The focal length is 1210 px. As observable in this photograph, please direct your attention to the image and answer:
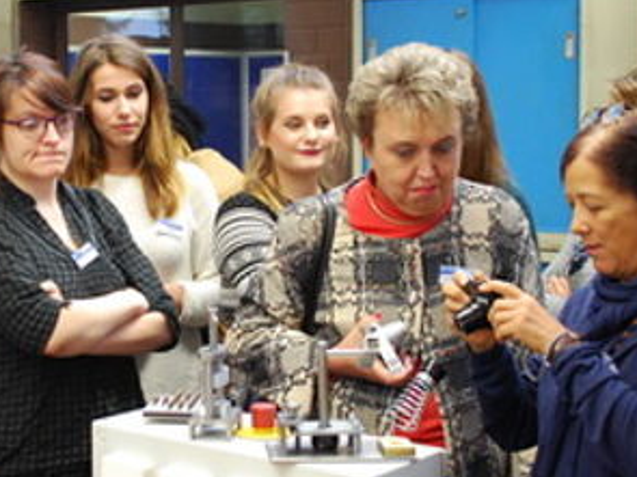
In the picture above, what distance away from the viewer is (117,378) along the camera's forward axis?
203 cm

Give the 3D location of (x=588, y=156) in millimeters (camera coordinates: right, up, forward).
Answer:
(351, 108, 1626)

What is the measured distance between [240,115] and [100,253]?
171 inches

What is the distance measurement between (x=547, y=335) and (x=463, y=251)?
0.32 m

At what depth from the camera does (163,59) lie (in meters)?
6.05

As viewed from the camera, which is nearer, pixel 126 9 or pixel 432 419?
pixel 432 419

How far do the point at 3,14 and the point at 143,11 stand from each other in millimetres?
794

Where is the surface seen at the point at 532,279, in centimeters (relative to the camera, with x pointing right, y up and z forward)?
(33, -6, 194)

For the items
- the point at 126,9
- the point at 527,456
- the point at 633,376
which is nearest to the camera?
the point at 633,376

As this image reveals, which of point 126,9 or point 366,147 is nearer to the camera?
point 366,147

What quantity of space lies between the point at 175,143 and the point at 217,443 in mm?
1190

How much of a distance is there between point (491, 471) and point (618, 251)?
41 cm

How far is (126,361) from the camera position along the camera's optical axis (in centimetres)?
206

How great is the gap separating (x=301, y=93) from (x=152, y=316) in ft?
2.34

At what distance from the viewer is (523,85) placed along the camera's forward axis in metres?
4.08

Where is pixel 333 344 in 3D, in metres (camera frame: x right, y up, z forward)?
(0.02, -0.16, 1.84)

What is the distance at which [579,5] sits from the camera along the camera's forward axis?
13.0 feet

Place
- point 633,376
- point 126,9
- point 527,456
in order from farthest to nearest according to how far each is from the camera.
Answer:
1. point 126,9
2. point 527,456
3. point 633,376

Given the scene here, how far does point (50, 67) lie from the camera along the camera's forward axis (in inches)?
80.7

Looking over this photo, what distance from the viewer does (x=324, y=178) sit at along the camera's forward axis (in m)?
2.75

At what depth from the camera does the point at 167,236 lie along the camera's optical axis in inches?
98.1

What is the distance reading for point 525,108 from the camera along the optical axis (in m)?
4.09
